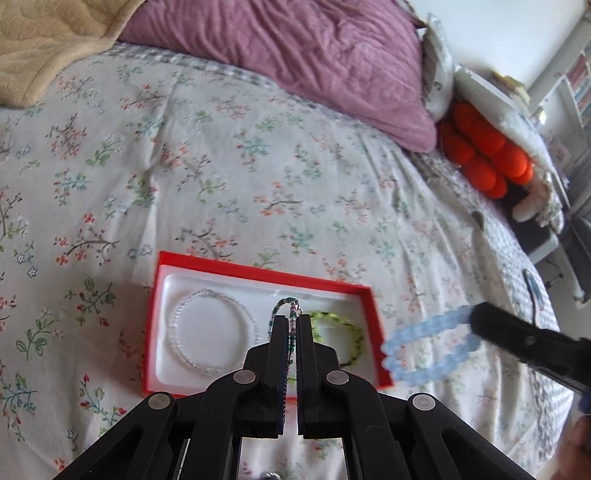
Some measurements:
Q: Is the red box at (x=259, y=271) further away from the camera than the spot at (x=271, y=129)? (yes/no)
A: no
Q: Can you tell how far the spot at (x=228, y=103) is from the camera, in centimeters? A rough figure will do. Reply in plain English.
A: Along the camera's viewing axis, the spot at (x=228, y=103) is 32 cm out.
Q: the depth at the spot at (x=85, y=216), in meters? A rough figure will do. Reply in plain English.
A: The estimated depth of the spot at (x=85, y=216) from the camera is 0.19 m.
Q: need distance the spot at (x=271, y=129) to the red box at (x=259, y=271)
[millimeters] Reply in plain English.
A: Taking depth into account, the spot at (x=271, y=129) and the red box at (x=259, y=271) are 228 mm apart.
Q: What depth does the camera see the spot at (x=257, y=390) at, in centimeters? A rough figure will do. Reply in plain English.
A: Measured from the camera, the spot at (x=257, y=390) is 8 cm away.
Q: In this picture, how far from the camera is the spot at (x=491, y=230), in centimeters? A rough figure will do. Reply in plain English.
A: In this image, the depth of the spot at (x=491, y=230) is roughly 49 cm.
